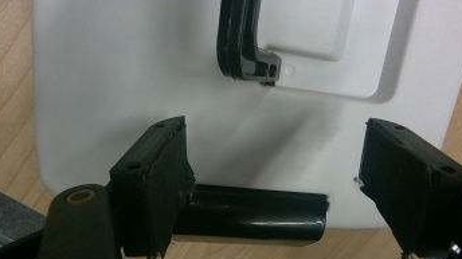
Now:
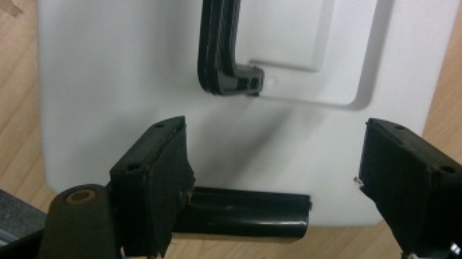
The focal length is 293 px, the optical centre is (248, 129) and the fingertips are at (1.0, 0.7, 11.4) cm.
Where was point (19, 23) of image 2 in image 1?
[12, 3]
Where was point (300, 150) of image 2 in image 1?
[318, 146]
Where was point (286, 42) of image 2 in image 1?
[306, 26]
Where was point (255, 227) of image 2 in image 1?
[266, 229]
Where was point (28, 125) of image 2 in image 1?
[21, 116]
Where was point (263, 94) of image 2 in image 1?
[280, 84]
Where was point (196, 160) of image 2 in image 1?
[200, 159]
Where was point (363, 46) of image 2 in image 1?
[387, 34]
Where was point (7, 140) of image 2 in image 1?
out of view
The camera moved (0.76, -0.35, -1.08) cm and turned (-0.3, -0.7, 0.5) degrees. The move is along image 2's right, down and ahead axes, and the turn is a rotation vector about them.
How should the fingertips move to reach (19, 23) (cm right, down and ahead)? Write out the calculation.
In image 1: (12, 3)
Lens distortion: small
With the camera's turn undone = (12, 3) rotated by (0.3, 0.7, -0.5) degrees = (16, 4)
Parallax in y = 4 − 23 = -19 px
Pixels from centre = 4 − 129 = -125 px
Depth = (focal length × move down − pixels from centre × move ahead) ÷ parallax = (293 × (-0.35) − (-125) × (-1.08)) ÷ (-19) = (-102.55 − 135) ÷ (-19) = -237.55 ÷ (-19) = 12.5 cm
Right of the camera ≈ -9.9 cm
Down from the camera ≈ -4.6 cm
From the fingertips = (right, down, depth) − fingertips = (-9.9, -4.6, 12.5) − (1.0, 0.7, 11.4) = (-10.9, -5.3, 1.1) cm
Between the fingers? no
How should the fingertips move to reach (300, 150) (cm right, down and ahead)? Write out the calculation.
In image 1: (318, 146)
Lens distortion: small
With the camera's turn undone = (318, 146) rotated by (0.3, 0.7, -0.5) degrees = (322, 144)
Parallax in x = 322 − 300 = 22 px
Pixels from centre = 322 − 248 = 74 px
Depth = (focal length × move right − pixels from centre × move ahead) ÷ parallax = (293 × 0.76 − 74 × (-1.08)) ÷ 22 = (222.68 − (-79.92)) ÷ 22 = 302.6 ÷ 22 = 13.8 cm
Right of the camera = (x − centre x) × depth ÷ focal length = (300 − 248) × 13.8 ÷ 293 = 2.4 cm
Down from the camera = (y − centre y) × depth ÷ focal length = (150 − 129) × 13.8 ÷ 293 = 1.0 cm
From the fingertips = (right, down, depth) − fingertips = (2.4, 1.0, 13.8) − (1.0, 0.7, 11.4) = (1.4, 0.3, 2.4) cm
Between the fingers? no
